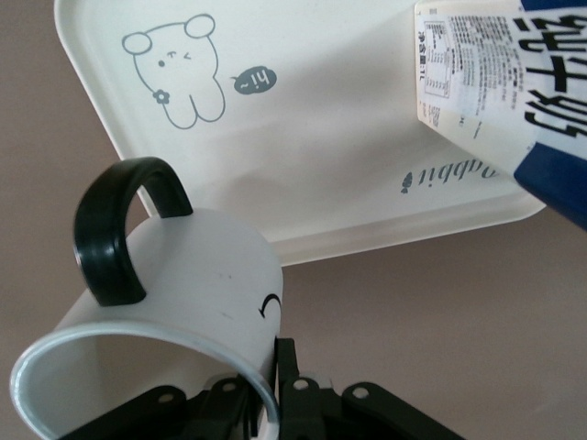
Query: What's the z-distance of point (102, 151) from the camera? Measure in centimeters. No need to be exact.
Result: I'd estimate 26 centimeters.
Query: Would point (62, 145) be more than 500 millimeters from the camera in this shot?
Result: no
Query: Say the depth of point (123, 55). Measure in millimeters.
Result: Looks like 223 millimeters.
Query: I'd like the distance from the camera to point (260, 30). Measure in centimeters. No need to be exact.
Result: About 22 centimeters.
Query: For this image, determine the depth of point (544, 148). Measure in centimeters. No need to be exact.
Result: Somewhere near 14 centimeters.
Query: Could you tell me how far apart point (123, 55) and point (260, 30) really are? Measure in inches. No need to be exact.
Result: Best guess: 3 inches.
